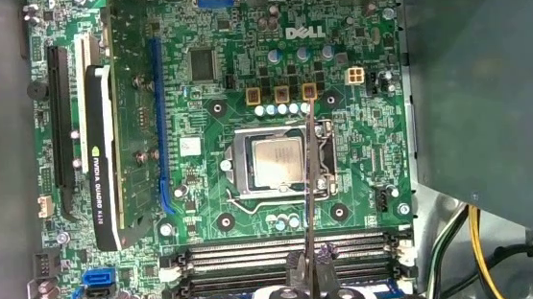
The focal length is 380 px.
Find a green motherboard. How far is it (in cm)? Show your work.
Location: (243, 68)
Endpoints: (36, 143), (404, 116)
Span in pixels = sqrt((404 - 36)^2 + (143 - 116)^2) = 369 px
Physical span: about 24.3 cm
Depth = focal length * physical span / span in pixels = 380 * 24.3 / 369 = 25.0 cm
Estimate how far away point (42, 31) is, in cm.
24.6
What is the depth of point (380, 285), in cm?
23.8
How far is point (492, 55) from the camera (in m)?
0.167
